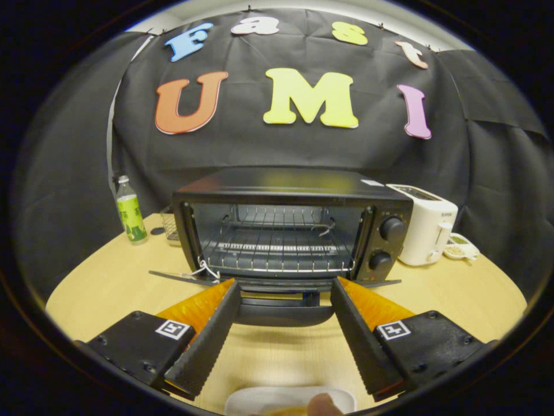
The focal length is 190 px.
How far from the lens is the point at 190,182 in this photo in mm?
623

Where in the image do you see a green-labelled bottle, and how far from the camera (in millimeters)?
(130, 210), 364 millimeters

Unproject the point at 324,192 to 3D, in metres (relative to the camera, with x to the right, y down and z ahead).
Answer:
(0.056, -0.022, 0.215)

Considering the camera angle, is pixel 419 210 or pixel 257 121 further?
pixel 257 121

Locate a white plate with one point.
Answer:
(266, 400)

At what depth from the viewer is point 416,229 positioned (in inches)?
11.46

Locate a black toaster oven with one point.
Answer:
(289, 231)

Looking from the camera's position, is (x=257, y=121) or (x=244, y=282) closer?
(x=244, y=282)

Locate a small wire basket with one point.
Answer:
(169, 225)

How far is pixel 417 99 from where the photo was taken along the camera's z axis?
0.505 meters

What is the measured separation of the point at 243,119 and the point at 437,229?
0.670 meters

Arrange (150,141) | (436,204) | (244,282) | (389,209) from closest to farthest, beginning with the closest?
(389,209) < (244,282) < (436,204) < (150,141)

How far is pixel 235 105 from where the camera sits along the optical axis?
55.7 cm

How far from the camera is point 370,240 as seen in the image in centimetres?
22.2

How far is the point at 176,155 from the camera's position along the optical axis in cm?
59.2

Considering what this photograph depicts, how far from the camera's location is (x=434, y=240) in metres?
0.273

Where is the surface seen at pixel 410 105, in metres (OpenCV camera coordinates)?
(0.573, -0.525, 0.520)

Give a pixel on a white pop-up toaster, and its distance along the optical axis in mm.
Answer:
(427, 229), 272 mm

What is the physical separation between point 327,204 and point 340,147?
48.9cm

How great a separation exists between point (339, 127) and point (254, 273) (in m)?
0.601

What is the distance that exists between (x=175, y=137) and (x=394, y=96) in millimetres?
913

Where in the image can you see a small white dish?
(459, 247)

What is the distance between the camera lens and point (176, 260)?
34.6 centimetres
